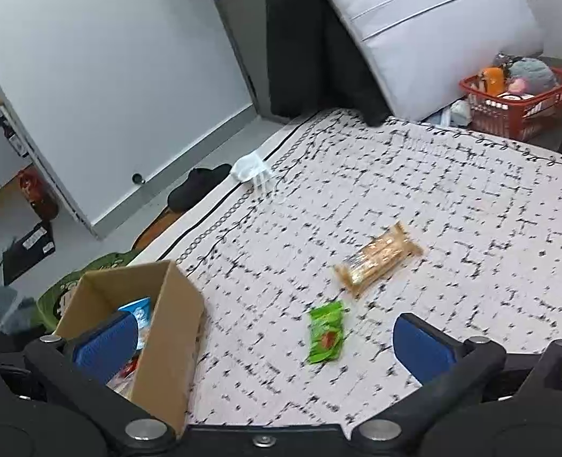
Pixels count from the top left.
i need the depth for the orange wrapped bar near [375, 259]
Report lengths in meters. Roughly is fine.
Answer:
Roughly 0.43 meters.
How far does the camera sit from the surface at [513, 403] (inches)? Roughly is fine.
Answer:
Roughly 2 inches.
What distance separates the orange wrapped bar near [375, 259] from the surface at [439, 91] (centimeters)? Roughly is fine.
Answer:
Roughly 35 centimeters.
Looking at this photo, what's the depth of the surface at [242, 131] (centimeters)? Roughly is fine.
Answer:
Roughly 176 centimeters.
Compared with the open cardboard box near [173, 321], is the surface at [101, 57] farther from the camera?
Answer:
Yes.
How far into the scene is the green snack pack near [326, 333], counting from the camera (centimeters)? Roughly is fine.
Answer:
Roughly 39 centimeters.
